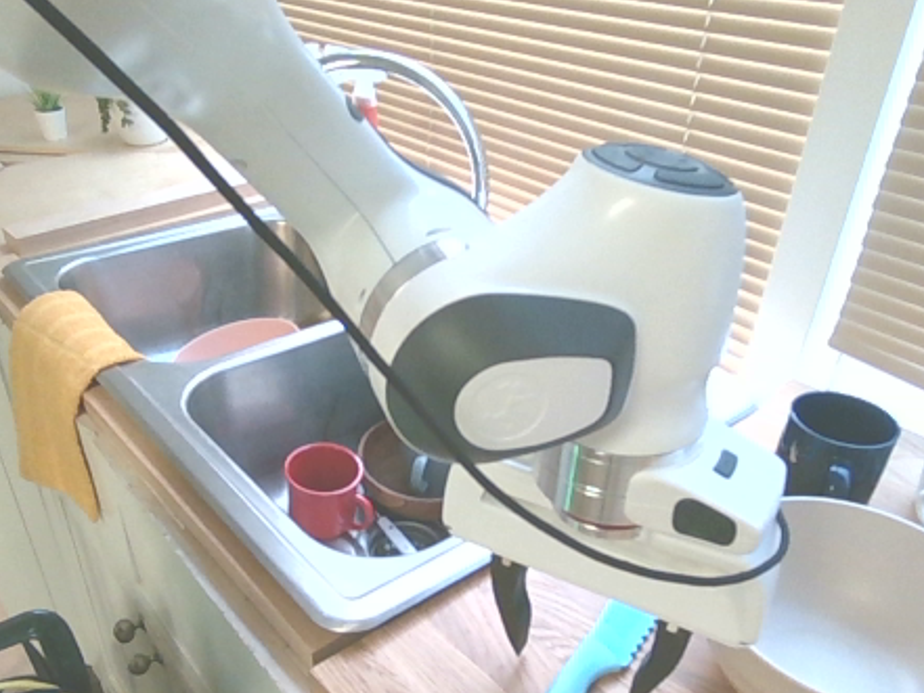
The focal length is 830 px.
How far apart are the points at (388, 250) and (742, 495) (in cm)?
20.9
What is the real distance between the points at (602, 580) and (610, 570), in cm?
1.1
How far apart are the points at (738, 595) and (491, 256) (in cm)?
22.8
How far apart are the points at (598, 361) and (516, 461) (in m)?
0.140
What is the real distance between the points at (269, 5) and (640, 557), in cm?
32.7
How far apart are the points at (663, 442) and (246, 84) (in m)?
0.248
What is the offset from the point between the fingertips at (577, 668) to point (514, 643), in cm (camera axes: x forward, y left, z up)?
0.6, 4.2, 1.6
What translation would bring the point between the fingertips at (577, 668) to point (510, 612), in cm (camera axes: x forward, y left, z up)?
-0.9, 4.7, 4.0
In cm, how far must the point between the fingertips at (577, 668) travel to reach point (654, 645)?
8.0
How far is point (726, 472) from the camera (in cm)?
41.3
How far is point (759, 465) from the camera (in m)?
0.424
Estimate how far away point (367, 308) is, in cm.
37.1
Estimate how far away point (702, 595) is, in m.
0.447
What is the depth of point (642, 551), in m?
0.458
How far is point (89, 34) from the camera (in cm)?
23.9
